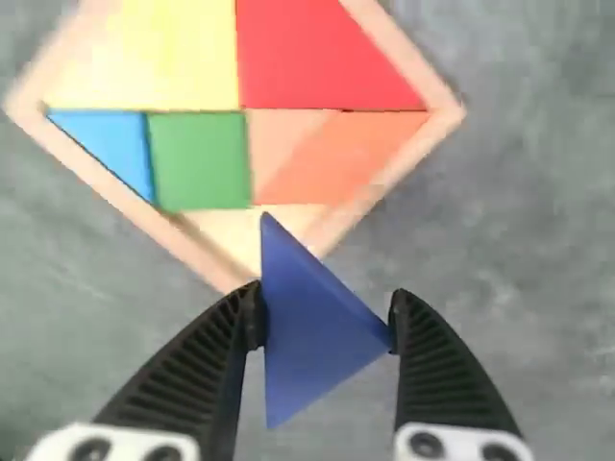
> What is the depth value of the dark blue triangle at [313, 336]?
0.123 m
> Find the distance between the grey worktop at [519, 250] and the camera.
0.191 m
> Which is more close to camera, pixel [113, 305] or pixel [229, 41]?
Pixel [229, 41]
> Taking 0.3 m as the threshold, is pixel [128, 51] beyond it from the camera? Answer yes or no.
No
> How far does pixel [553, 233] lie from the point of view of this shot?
0.189 m
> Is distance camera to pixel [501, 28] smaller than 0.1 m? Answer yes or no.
No
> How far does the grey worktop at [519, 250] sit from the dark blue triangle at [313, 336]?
0.114 m
